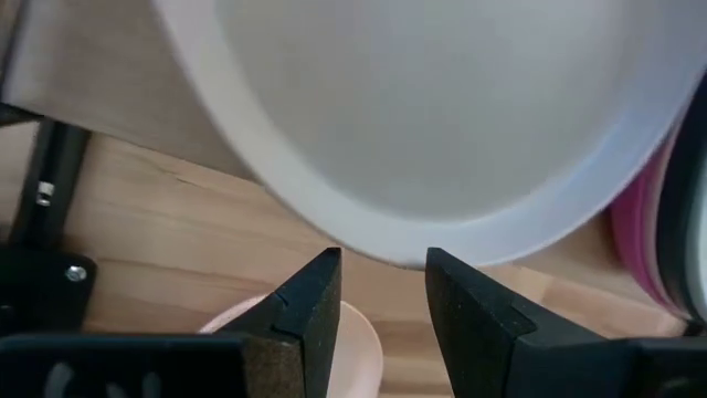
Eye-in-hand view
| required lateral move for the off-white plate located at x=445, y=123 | Right |
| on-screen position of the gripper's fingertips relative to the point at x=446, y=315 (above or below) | Above |
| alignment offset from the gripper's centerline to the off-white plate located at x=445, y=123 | Right 0.9 in and up 1.5 in |
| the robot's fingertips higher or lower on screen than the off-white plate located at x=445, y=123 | Lower |
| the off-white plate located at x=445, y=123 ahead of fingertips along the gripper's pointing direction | 1.5 in |
